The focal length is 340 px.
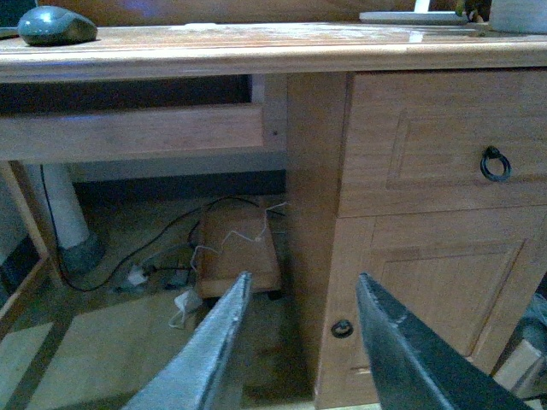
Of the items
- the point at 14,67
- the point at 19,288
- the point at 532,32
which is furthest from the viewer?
the point at 19,288

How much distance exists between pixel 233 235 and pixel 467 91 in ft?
3.08

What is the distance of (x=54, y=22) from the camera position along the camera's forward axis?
0.38 metres

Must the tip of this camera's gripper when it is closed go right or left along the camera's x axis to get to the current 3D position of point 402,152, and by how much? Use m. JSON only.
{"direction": "right", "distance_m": 0.156}

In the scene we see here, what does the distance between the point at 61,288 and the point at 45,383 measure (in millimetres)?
373

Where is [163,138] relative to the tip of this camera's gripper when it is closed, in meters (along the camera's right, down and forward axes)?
(-0.127, -0.099, 0.269)

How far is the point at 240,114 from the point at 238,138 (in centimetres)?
2.7

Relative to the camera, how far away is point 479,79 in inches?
15.23

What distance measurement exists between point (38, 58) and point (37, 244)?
3.203ft

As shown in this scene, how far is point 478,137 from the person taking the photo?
16.92 inches

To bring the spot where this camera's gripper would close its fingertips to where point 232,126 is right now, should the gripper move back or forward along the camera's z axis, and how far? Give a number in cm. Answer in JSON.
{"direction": "forward", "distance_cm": 27.0}

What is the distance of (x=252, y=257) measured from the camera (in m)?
1.11

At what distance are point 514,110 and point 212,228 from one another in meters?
1.02

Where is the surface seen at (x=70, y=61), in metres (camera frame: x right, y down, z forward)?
(-0.199, -0.145, 0.330)

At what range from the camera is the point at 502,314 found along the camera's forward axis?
25.45 inches

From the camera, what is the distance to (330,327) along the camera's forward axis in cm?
61.2

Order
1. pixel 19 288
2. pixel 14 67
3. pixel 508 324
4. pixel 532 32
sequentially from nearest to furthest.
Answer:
pixel 14 67 → pixel 532 32 → pixel 508 324 → pixel 19 288

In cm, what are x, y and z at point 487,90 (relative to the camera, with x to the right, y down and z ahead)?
(25.1, -13.9, 39.6)

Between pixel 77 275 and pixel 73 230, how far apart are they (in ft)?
0.55

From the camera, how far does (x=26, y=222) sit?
1.05m

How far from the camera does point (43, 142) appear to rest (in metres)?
0.36

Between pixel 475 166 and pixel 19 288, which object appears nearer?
pixel 475 166

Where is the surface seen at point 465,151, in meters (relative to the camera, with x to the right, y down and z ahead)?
(0.249, -0.075, 0.439)

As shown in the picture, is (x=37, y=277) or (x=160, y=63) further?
(x=37, y=277)

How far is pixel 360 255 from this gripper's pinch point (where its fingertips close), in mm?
446

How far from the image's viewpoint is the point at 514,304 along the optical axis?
2.072 ft

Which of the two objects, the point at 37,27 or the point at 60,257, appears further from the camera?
the point at 60,257
